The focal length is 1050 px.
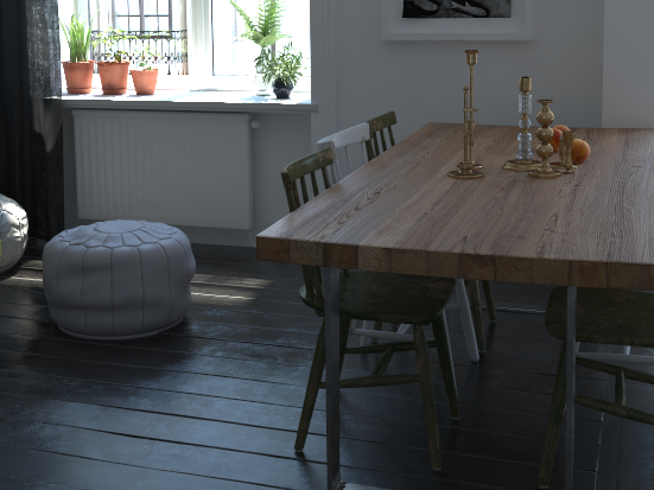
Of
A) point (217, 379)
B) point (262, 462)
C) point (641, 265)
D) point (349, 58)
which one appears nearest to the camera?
point (641, 265)

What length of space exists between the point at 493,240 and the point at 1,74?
358 cm

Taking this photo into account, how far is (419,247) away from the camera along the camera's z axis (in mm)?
2524

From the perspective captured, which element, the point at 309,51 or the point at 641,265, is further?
the point at 309,51

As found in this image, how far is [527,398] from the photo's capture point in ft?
11.5

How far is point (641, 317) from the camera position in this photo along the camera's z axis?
288 cm

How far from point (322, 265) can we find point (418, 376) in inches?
22.7

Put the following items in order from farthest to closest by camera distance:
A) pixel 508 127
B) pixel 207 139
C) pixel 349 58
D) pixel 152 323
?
pixel 207 139 > pixel 349 58 > pixel 508 127 > pixel 152 323

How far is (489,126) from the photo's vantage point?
4558 millimetres

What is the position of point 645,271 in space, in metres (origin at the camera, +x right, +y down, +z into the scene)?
(0.70, 0.05, 2.37)

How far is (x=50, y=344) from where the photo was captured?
13.1 feet

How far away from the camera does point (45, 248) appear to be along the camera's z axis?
163 inches

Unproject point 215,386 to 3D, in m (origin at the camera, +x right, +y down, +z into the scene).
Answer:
(-0.38, 0.47, 3.59)

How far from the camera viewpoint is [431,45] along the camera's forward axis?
15.7ft

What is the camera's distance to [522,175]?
11.3 feet

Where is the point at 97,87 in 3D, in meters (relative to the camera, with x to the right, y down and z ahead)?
(-1.31, -0.90, 5.87)

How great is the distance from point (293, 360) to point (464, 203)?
1.10 m

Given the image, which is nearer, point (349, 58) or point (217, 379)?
point (217, 379)

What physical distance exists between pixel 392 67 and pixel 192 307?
147 cm

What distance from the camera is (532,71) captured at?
4692mm

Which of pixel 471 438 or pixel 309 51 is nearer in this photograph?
pixel 471 438

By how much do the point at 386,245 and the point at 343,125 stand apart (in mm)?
2527

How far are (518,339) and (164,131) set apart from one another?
220 centimetres
